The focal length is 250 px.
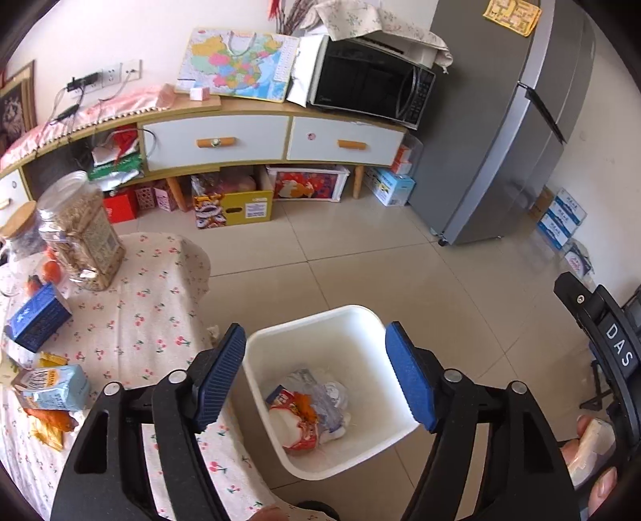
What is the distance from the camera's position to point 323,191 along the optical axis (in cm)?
102.4

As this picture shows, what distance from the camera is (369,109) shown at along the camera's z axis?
716mm

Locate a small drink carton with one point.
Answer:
(51, 387)

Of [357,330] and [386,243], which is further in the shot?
[386,243]

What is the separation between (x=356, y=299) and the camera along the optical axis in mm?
752

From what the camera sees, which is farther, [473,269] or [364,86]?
[473,269]

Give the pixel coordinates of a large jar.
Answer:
(81,233)

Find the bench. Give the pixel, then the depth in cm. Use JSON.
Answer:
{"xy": [132, 321], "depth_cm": 24.4}

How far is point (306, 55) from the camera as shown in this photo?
0.577 meters

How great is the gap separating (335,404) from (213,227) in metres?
0.688

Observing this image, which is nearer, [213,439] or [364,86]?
[213,439]

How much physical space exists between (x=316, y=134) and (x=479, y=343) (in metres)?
0.943

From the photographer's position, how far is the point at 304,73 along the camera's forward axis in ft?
1.996

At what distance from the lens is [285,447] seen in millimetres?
403

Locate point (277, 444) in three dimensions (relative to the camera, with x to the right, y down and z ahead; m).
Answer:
(-0.046, 0.216, 0.239)

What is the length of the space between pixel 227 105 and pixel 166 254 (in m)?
0.590

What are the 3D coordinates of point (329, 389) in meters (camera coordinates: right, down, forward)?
(0.029, 0.262, 0.474)

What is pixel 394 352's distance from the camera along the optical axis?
0.100 metres

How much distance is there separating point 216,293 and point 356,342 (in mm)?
424

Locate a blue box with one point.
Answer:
(37, 317)

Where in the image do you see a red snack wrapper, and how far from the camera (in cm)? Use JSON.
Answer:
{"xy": [294, 421], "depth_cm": 39.8}

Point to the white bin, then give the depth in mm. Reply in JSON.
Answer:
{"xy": [373, 321], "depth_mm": 390}

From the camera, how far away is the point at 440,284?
0.869 m
